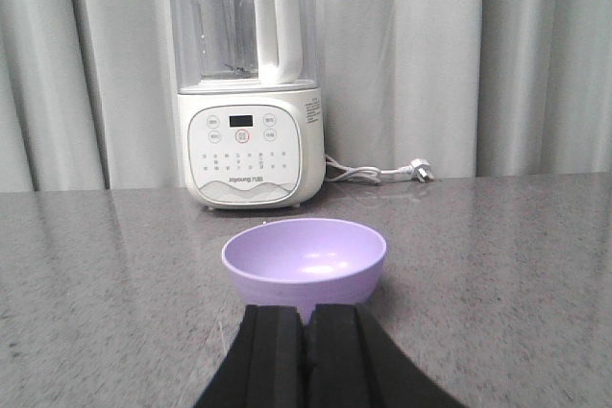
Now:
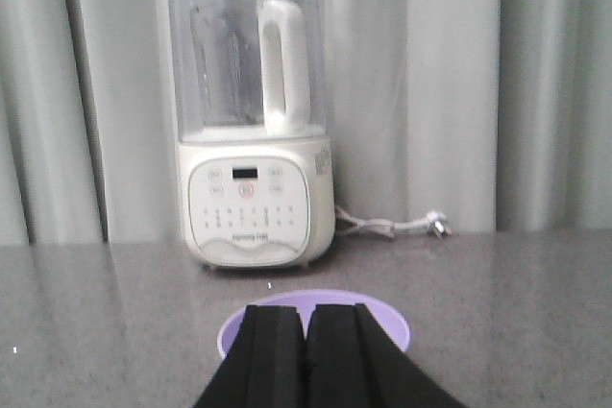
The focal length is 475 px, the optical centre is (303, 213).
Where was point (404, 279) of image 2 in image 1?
[388, 218]
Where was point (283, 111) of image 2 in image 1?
[277, 64]
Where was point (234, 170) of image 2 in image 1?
[231, 118]
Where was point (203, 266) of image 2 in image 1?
[203, 206]
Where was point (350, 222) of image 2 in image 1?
[339, 169]
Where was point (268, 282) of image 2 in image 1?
[263, 219]
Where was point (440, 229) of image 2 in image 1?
[423, 175]
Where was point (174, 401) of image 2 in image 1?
[183, 312]
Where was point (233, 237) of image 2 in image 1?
[231, 180]
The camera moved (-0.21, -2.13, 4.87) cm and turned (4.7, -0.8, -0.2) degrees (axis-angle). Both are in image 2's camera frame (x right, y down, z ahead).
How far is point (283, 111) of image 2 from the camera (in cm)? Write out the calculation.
Same point in image 1: (277, 64)
Lens distortion: small
With the camera's turn undone = (277, 64) rotated by (-4.7, 0.8, 0.2) degrees = (285, 106)
Shift in y = 106 - 111 = -5 px, too small to triangulate
Estimated depth ~ 60.5 cm
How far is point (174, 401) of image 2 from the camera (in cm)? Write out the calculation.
Same point in image 1: (183, 312)
Lens distortion: small
With the camera's turn undone = (183, 312) rotated by (-4.7, 0.8, 0.2) degrees = (187, 353)
Shift in y = 353 - 401 = -48 px
Pixels from centre = 353 - 213 = 140 px
Depth = (focal length * move down - pixels from centre * move ahead) / shift = (475 * (-2.13) - 140 * 4.87) / (-48) = (-1011.75 - 681.8) / (-48) = -1693.55 / (-48) = 35.3 cm
